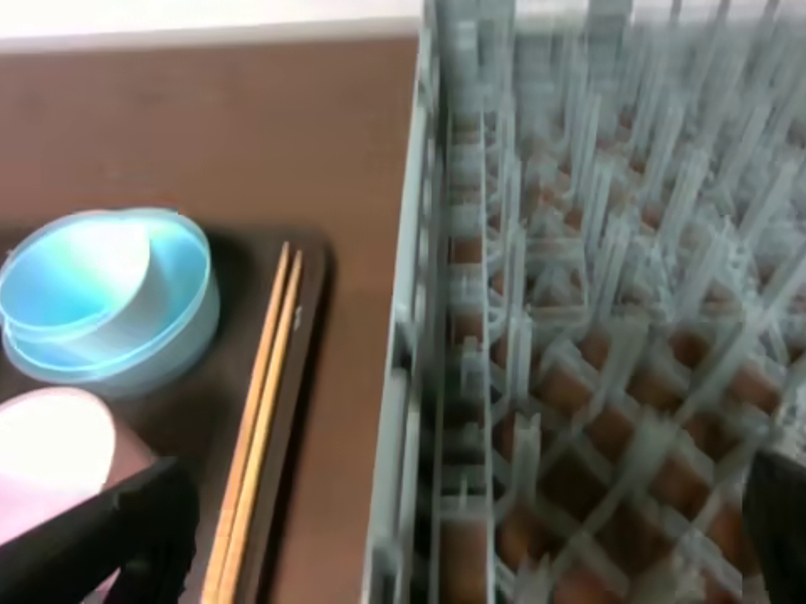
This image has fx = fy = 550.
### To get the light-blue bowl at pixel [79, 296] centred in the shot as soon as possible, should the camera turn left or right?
left

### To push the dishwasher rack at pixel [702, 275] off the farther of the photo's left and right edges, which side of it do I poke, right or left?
right

